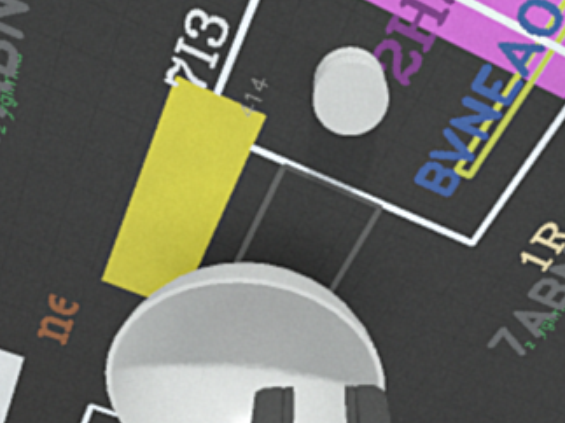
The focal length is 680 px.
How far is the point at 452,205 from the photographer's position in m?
0.393

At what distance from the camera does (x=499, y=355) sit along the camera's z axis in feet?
1.455

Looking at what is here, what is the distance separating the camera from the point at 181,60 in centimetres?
36.2

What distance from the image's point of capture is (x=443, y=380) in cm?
45.6

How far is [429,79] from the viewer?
360mm

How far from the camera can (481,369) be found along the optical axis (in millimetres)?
450

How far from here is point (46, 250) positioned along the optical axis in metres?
0.423
